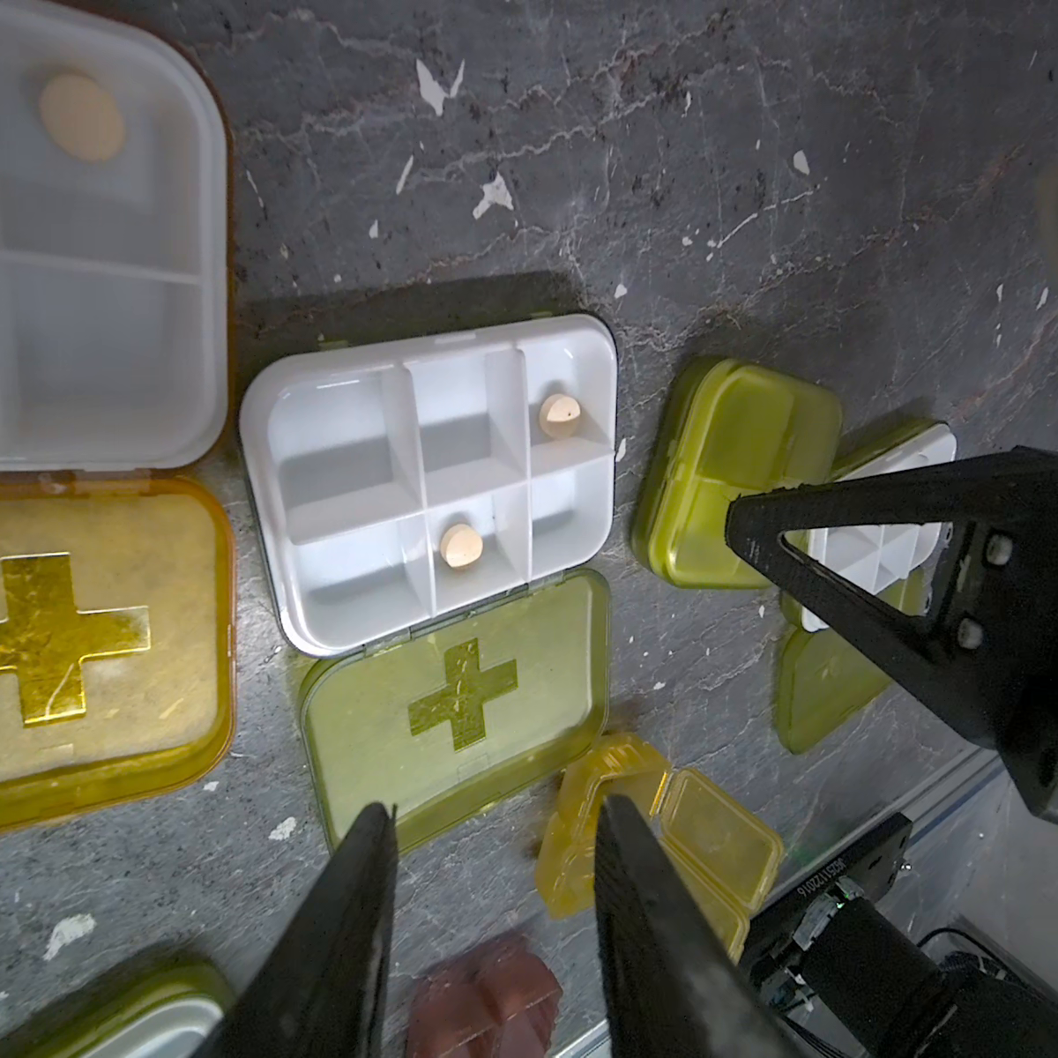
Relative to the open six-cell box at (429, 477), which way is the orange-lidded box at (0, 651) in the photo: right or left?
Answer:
Left.
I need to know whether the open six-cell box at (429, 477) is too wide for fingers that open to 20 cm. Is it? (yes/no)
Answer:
No.
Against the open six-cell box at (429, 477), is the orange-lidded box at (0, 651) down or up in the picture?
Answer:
Down.
